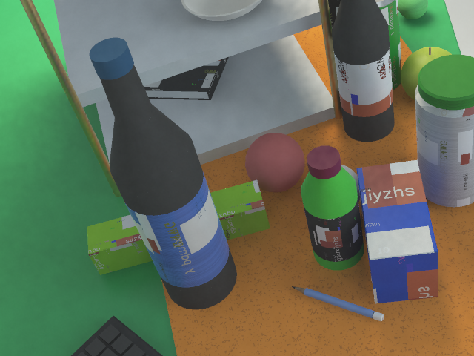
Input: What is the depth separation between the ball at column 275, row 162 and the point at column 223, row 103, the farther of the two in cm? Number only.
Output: 14.7
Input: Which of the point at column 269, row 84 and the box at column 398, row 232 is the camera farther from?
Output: point at column 269, row 84
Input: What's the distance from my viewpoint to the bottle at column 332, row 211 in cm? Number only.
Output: 66.7
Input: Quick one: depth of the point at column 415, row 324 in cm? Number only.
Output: 67.5
